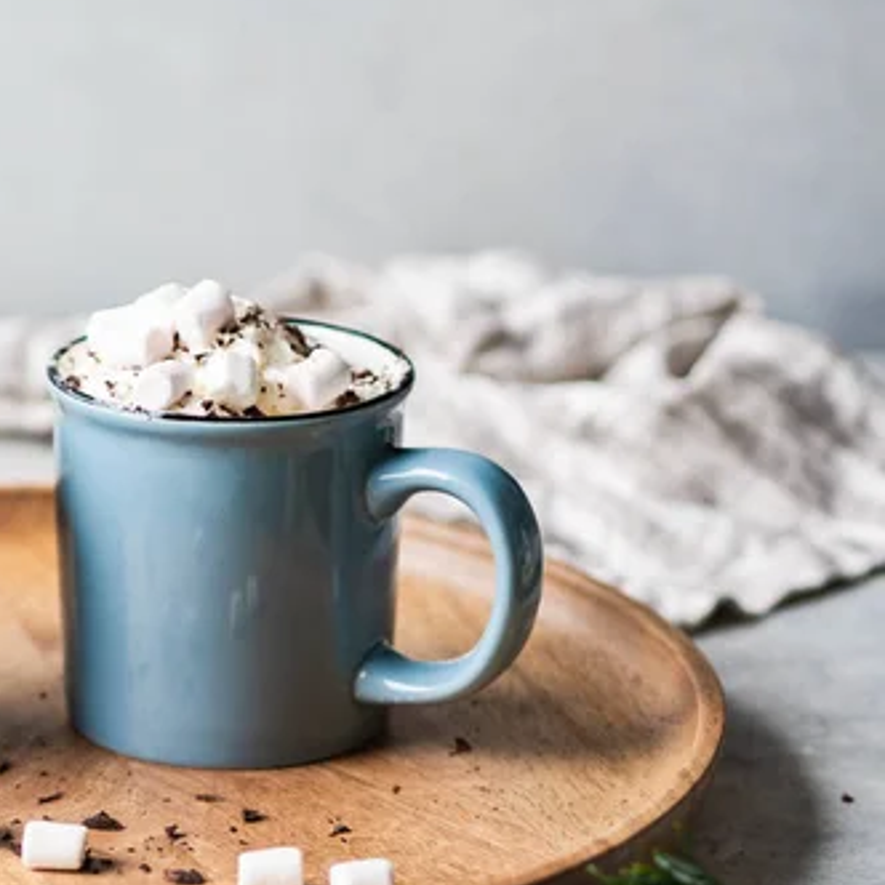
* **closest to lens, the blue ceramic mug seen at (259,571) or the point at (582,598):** the blue ceramic mug seen at (259,571)
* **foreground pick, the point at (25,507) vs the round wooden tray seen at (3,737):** the round wooden tray seen at (3,737)
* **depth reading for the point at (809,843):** 32.2 inches
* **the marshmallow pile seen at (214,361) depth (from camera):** 31.2 inches
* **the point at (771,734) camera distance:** 35.1 inches
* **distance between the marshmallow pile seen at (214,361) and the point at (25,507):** 8.3 inches
